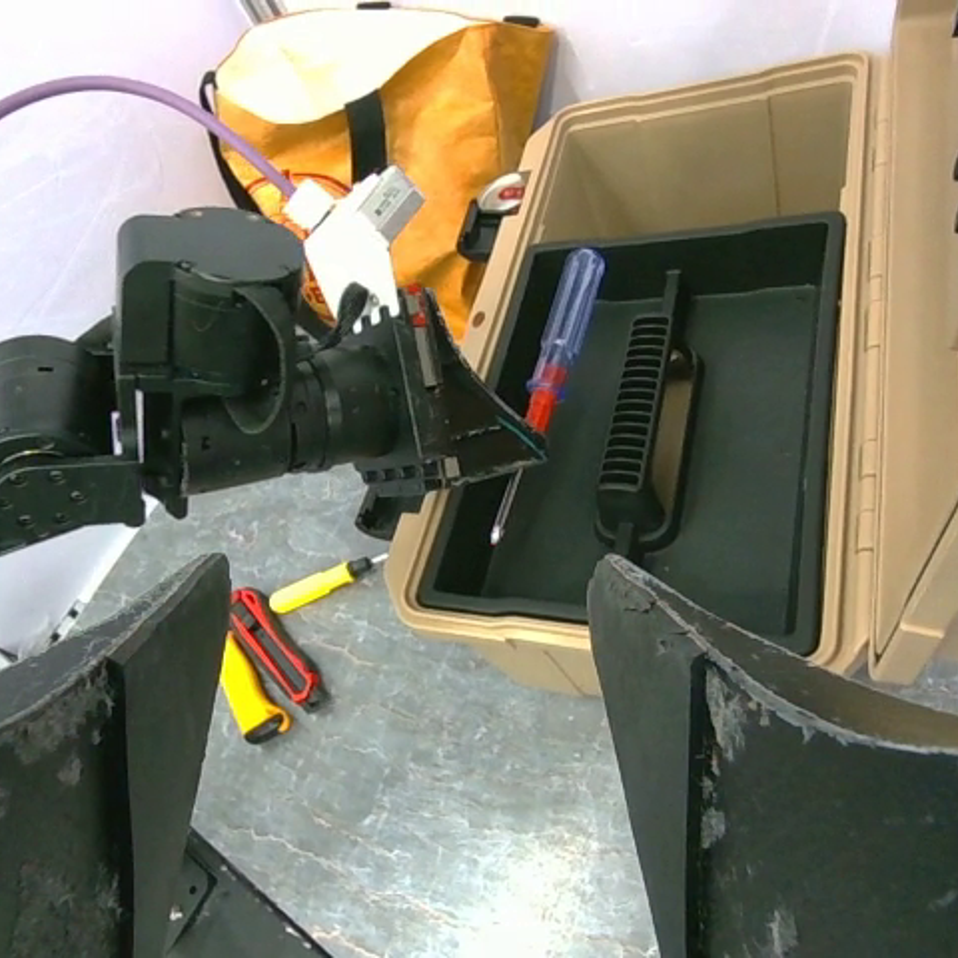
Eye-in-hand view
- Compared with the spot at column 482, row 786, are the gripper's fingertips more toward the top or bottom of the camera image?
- top
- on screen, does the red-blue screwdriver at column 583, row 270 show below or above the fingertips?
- above
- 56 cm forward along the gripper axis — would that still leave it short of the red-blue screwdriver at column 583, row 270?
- no
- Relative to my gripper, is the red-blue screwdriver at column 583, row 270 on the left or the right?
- right
